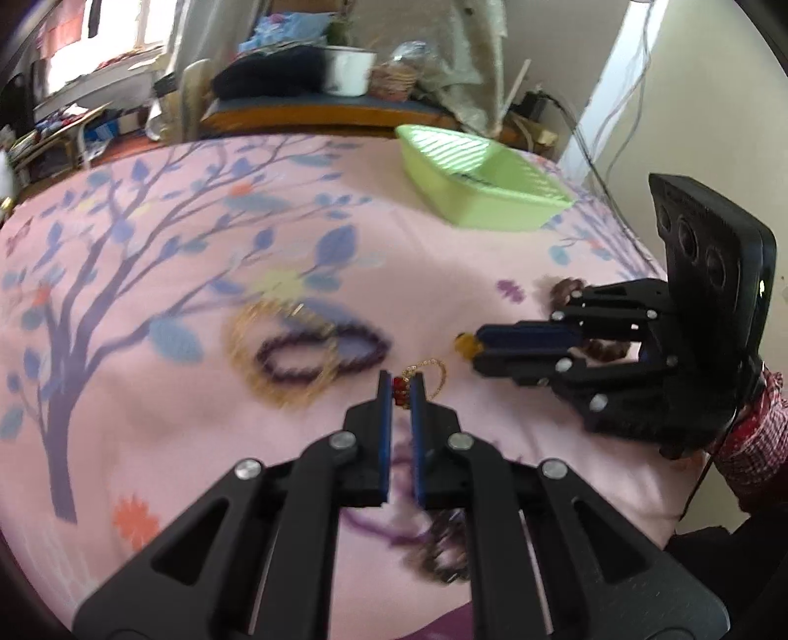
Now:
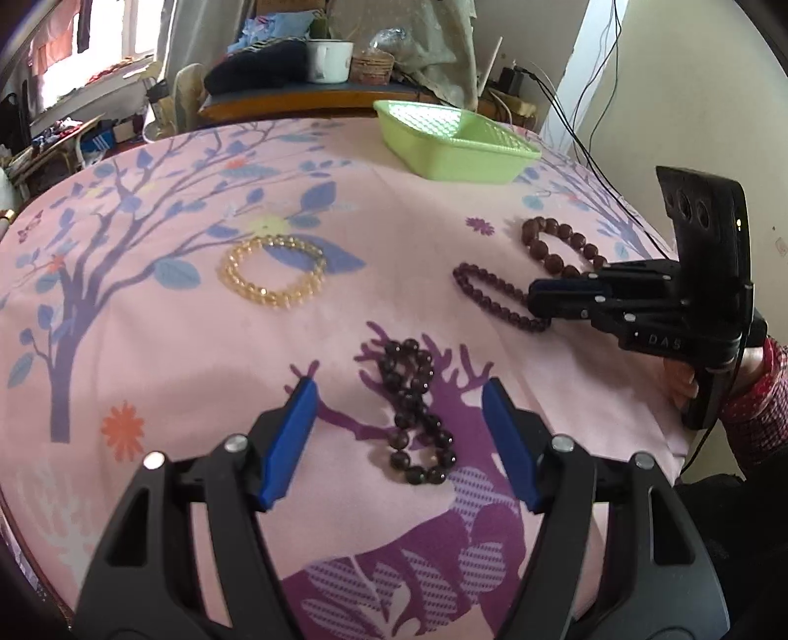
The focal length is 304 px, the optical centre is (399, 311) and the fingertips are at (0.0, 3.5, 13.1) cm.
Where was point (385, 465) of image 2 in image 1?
[419, 568]
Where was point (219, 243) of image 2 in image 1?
[223, 306]
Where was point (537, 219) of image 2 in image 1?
[567, 282]
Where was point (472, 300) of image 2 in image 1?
[506, 391]
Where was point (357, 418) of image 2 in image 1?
[389, 528]
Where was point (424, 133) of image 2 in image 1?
[453, 175]
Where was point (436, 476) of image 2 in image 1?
[465, 573]
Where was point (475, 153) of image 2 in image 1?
[508, 204]
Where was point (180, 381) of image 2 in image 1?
[191, 485]
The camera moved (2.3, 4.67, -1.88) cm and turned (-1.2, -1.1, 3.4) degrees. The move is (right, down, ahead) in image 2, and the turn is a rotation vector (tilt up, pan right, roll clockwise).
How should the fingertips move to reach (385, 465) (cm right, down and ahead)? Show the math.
Same point in image 1: (419, 568)
Lens distortion: too large to triangulate
Estimated depth ≈ 12.2 cm
Right of the camera ≈ -0.6 cm
Down from the camera ≈ 6.9 cm
From the fingertips = (right, down, depth) - fingertips = (-0.6, 6.9, 12.2) - (0.0, 3.5, 13.1) = (-0.6, 3.4, -0.9) cm
Is that point where the fingertips would close? no
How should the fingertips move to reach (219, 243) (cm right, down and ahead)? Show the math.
Same point in image 1: (223, 306)
Lens distortion: too large to triangulate
Estimated depth ≈ 18.5 cm
Right of the camera ≈ -12.8 cm
Down from the camera ≈ -4.8 cm
From the fingertips = (right, down, depth) - fingertips = (-12.8, -4.8, 18.5) - (0.0, 3.5, 13.1) = (-12.8, -8.3, 5.4) cm
Is that point where the fingertips would close? no
